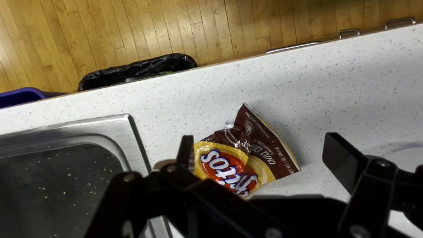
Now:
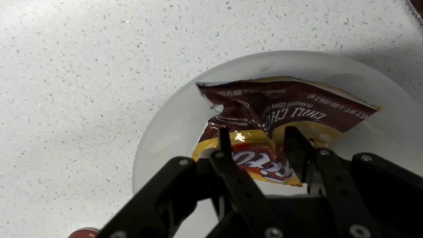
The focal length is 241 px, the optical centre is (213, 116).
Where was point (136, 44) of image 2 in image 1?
[324, 111]
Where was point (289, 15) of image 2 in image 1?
out of view
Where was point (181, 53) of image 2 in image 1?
[355, 118]
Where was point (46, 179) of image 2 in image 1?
hidden
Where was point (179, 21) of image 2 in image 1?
[358, 98]
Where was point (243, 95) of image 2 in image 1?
moved
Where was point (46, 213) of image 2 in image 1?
hidden
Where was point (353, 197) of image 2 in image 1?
on the gripper
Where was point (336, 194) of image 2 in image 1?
on the gripper
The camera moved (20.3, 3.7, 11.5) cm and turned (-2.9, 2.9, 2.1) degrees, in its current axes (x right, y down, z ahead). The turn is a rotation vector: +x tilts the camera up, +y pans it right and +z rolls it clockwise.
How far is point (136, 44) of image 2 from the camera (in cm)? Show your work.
Match in image 1: (324, 111)
Lens distortion: small
With the camera's turn undone = (324, 111) rotated by (2.9, -2.9, -2.1) degrees = (309, 95)
Disparity in x = 309 − 136 = 173 px
Pixels from centre = 309 − 213 = 96 px
Depth = (focal length × move right − pixels from centre × move ahead) / disparity = (241 × 20.3 − 96 × 11.5) / 173 = (4892.3 − 1104) / 173 = 3788.3 / 173 = 21.9 cm
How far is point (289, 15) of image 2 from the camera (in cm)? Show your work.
Match in image 1: out of view, so can't triangulate
Depth ≈ 20.5 cm
